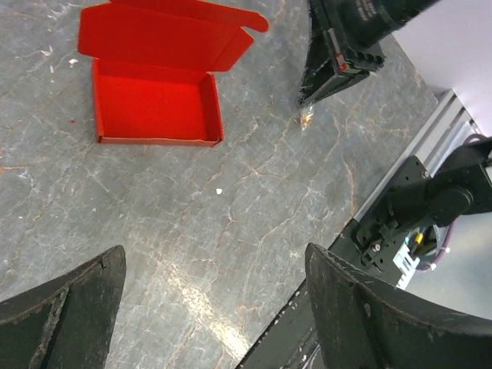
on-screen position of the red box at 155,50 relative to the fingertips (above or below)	Above.
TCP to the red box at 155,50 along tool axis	25 centimetres.
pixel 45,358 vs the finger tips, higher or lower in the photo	Lower.
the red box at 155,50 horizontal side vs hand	Left.
